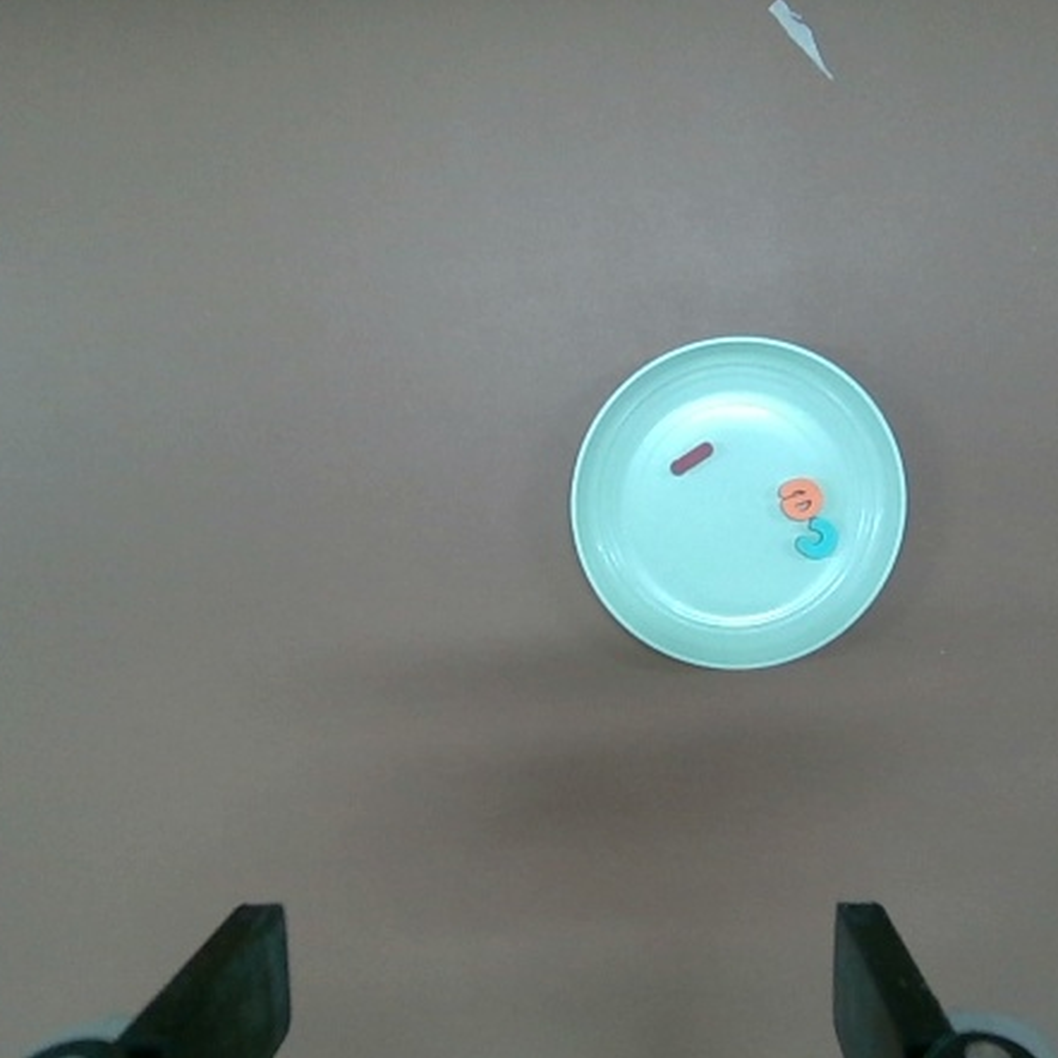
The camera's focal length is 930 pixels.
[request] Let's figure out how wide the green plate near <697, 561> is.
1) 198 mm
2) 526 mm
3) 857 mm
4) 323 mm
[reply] 1
